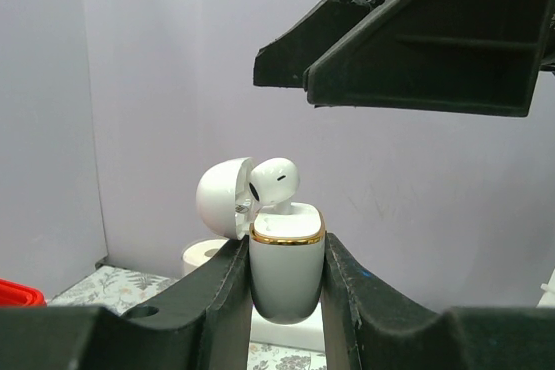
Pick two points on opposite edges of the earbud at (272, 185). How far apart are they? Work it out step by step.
Actual size ≈ 1.7 cm
Edge pixels: (266, 205), (281, 158)
Apparent size = √((281 − 266)² + (205 − 158)²) = 49 px
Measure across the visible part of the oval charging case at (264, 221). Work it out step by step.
Actual size ≈ 5.0 cm
Edge pixels: (228, 161), (315, 305)
Apparent size = √((315 − 228)² + (305 − 161)²) = 168 px
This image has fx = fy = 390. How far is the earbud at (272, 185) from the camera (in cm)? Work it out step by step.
Distance = focal length × actual size ÷ apparent size = 390 × 1.7 ÷ 49 = 13.5 cm
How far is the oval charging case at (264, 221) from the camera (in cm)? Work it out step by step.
Distance = focal length × actual size ÷ apparent size = 390 × 5.0 ÷ 168 = 11.6 cm
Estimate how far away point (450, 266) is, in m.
0.708
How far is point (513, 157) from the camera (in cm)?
63.1
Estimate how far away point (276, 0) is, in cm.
64.7
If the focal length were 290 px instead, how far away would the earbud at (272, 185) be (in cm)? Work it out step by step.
Distance = focal length × actual size ÷ apparent size = 290 × 1.7 ÷ 49 = 10.1 cm
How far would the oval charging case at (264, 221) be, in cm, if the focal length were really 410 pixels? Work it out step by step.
Distance = focal length × actual size ÷ apparent size = 410 × 5.0 ÷ 168 = 12.2 cm
